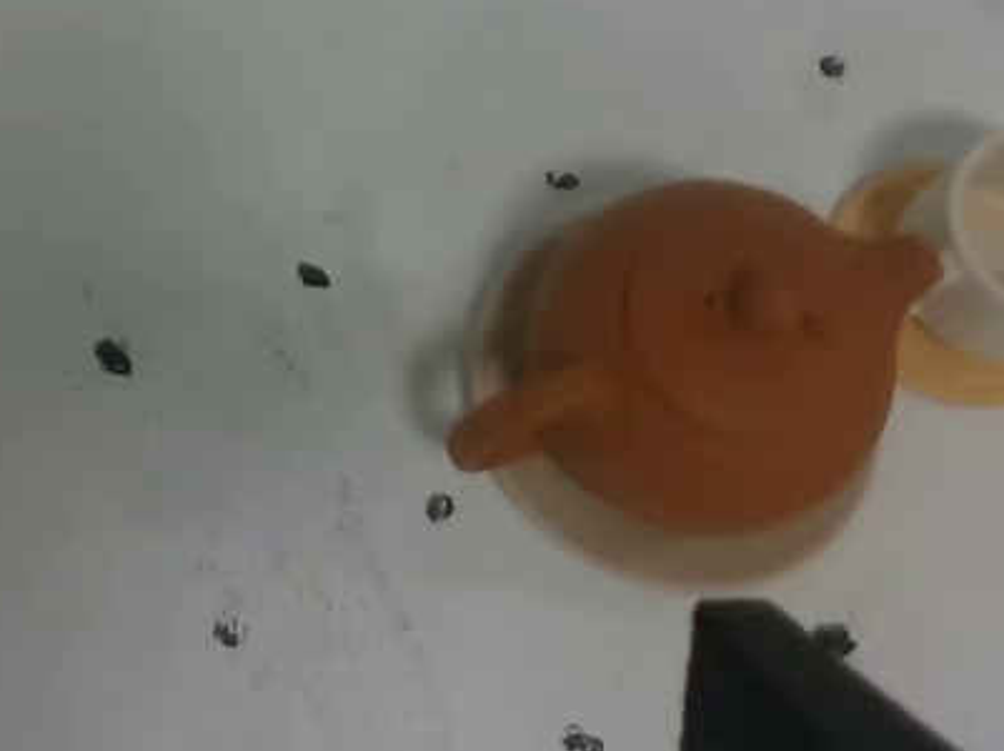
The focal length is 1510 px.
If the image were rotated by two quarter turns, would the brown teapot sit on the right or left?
left
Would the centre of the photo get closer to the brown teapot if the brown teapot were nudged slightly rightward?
no
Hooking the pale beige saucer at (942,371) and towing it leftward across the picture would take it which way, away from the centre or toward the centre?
toward the centre
